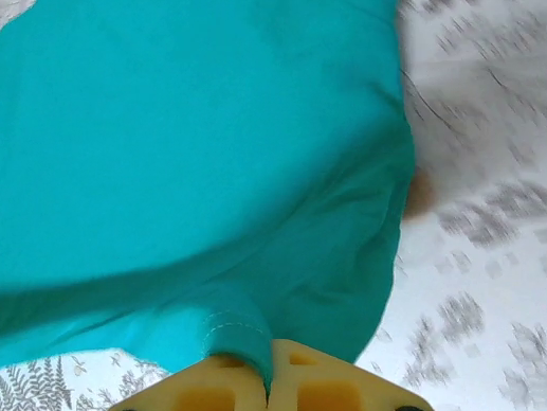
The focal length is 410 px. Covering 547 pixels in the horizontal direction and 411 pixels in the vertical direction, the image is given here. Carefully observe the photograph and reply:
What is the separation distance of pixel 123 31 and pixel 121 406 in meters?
0.330

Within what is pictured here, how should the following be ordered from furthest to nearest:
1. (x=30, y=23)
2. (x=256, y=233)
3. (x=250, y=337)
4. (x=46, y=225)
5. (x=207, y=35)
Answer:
(x=30, y=23) > (x=46, y=225) > (x=207, y=35) > (x=256, y=233) > (x=250, y=337)

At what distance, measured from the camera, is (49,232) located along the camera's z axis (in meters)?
0.363

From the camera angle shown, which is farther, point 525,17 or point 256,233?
point 256,233

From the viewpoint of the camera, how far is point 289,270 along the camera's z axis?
19.8cm

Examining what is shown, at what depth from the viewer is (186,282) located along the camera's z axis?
265mm

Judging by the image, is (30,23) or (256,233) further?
(30,23)

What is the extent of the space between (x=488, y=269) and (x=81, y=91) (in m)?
0.337

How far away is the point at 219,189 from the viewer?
0.265 metres

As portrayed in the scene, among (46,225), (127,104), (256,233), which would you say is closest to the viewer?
(256,233)

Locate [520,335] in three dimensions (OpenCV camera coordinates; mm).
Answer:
(108, 57, 182)

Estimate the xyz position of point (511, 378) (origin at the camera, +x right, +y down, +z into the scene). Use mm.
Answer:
(104, 76, 182)

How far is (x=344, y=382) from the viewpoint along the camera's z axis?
2.83 inches

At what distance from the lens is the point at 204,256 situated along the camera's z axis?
0.867ft

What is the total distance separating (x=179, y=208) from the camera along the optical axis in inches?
11.16

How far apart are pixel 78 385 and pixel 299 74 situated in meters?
0.301

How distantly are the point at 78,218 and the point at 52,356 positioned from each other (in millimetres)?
123

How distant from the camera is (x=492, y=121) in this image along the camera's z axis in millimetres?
196

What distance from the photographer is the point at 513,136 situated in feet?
0.625

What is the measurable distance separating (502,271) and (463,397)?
0.061 metres

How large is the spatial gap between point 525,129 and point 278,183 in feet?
0.408

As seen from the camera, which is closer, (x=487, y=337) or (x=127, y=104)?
(x=487, y=337)

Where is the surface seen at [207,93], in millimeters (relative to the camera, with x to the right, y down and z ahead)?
(-44, -75, 278)
